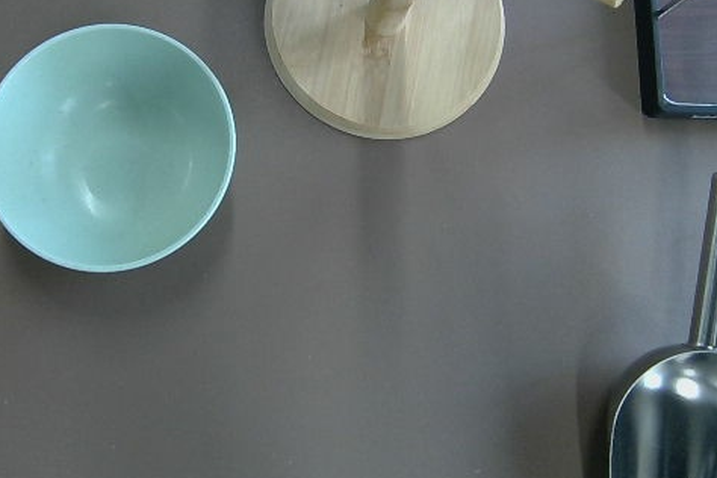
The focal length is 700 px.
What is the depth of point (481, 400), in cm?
40.3
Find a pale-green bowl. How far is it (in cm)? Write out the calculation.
Location: (109, 147)
Edges: (106, 24), (106, 271)
Size in the image = 271 − 24 = 247 px
Real size ≈ 13.3 cm
Distance from the camera = focal length × real size ÷ size in the image = 700 × 13.3 ÷ 247 = 37.7 cm
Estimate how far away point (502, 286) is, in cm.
41.5
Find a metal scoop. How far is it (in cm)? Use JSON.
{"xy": [685, 446], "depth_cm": 37.9}
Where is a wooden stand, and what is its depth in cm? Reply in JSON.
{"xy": [384, 23], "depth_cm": 41.0}
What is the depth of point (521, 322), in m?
0.411
